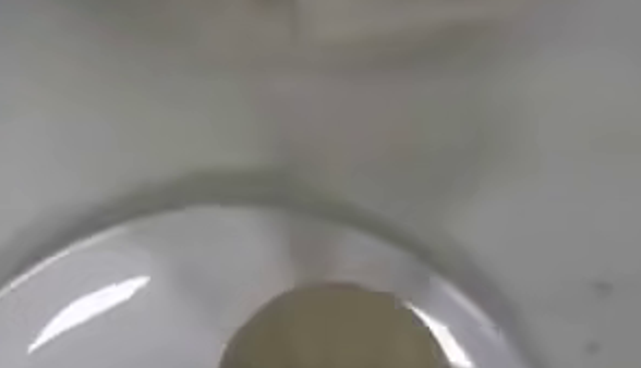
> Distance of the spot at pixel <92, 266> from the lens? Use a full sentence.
The spot at pixel <92, 266> lies at roughly 311 mm from the camera.
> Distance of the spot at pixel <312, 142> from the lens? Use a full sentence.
The spot at pixel <312, 142> lies at roughly 363 mm from the camera.
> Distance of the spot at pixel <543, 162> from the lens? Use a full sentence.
The spot at pixel <543, 162> lies at roughly 376 mm from the camera.
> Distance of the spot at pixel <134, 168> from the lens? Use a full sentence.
The spot at pixel <134, 168> lies at roughly 348 mm from the camera.
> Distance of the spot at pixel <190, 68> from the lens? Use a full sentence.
The spot at pixel <190, 68> lies at roughly 364 mm from the camera.
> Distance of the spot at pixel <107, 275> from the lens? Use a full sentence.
The spot at pixel <107, 275> lies at roughly 314 mm from the camera.
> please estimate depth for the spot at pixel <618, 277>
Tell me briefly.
The spot at pixel <618, 277> sits 367 mm from the camera.
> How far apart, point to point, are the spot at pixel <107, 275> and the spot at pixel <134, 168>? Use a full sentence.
Measured in 3D, the distance from the spot at pixel <107, 275> to the spot at pixel <134, 168> is 59 mm.
